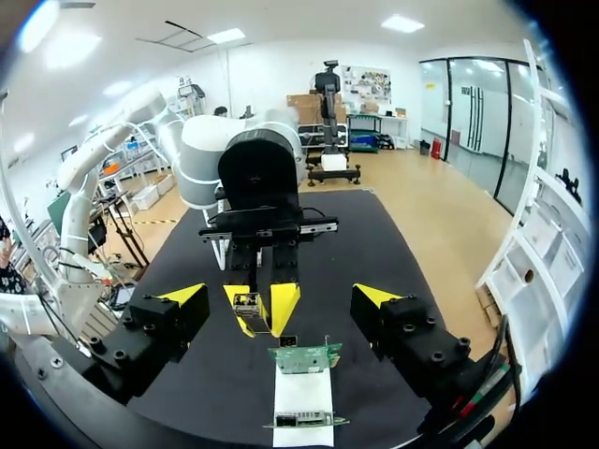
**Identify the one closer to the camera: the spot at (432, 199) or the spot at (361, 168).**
spot at (432, 199)

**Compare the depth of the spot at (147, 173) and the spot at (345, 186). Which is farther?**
spot at (147, 173)

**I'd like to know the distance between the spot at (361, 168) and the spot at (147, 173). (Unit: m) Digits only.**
4.72

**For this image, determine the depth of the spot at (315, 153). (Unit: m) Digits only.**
3.07

